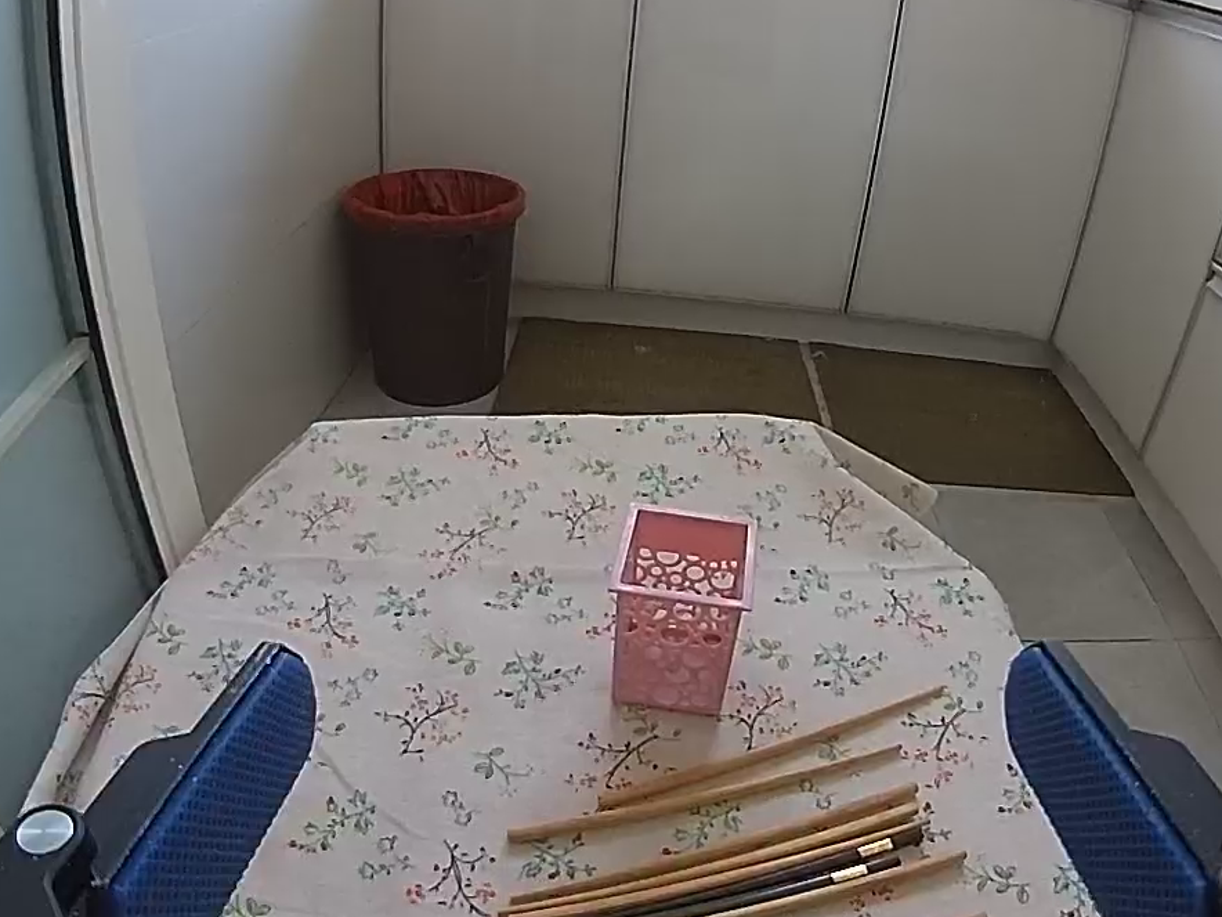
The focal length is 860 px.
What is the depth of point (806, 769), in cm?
45.8
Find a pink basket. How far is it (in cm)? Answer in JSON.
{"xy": [691, 645], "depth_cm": 46.2}
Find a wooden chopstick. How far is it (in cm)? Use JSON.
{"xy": [791, 744], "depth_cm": 47.5}
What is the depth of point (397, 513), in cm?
62.3
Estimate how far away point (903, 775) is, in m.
0.463
